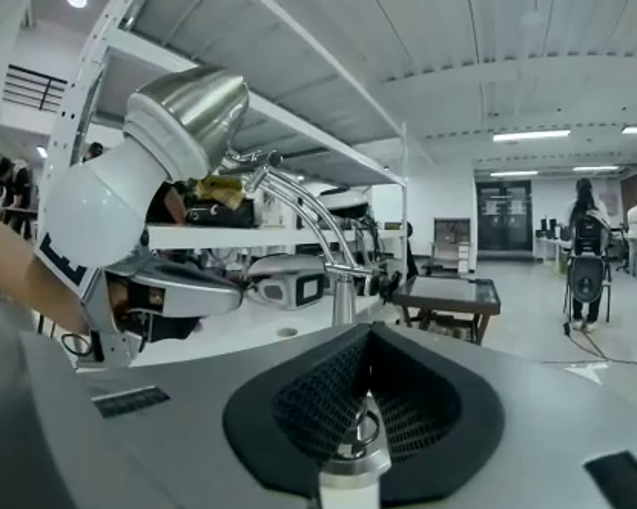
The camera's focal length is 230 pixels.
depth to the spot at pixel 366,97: 116.0 centimeters
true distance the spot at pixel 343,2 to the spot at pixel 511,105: 276.1 centimeters
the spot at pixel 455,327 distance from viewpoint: 150.0 centimeters
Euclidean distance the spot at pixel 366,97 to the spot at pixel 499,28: 162.3 centimeters
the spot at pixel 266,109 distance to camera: 67.5 centimeters
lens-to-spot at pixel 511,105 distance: 207.2 centimeters
